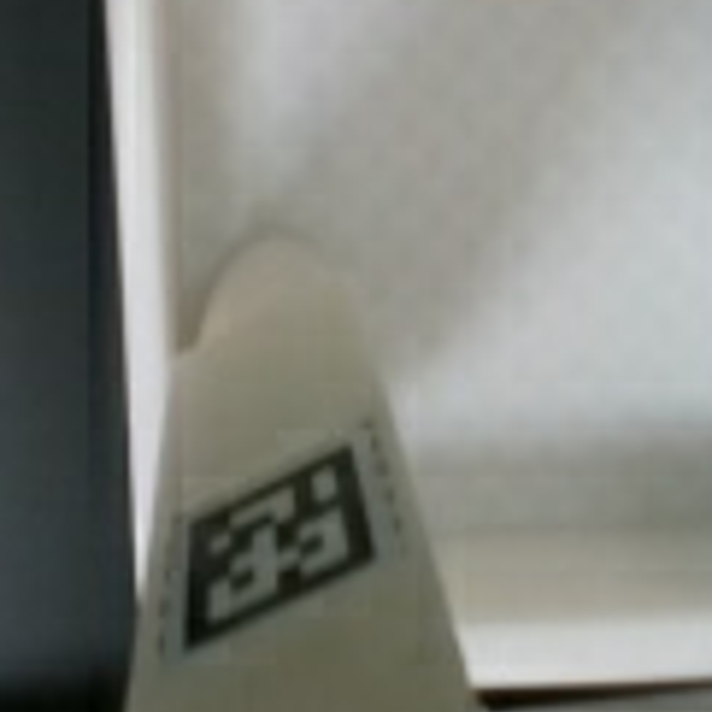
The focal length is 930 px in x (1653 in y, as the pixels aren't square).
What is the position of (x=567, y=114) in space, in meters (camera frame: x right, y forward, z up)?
(0.040, 0.181, 0.025)

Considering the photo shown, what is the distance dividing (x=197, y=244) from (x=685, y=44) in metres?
0.094

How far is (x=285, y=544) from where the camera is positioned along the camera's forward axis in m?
0.103

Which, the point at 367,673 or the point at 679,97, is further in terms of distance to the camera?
the point at 679,97

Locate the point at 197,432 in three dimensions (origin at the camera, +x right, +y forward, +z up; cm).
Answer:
(-2.0, 11.4, -0.5)

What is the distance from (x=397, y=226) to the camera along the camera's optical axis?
18.0 cm

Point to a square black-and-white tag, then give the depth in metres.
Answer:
[279, 532], 0.103 metres

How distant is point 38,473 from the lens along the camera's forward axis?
0.592 ft

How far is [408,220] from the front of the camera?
0.180 meters

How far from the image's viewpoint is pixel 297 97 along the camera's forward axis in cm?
17.4

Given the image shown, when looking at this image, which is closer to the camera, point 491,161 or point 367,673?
point 367,673

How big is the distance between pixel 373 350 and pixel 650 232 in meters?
0.055

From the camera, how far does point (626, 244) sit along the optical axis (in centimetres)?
18.6

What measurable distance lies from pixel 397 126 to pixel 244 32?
0.099ft

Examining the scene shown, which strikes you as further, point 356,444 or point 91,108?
point 91,108

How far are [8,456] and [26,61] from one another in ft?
0.142

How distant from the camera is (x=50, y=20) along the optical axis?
0.553ft

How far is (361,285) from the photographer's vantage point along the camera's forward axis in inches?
7.12
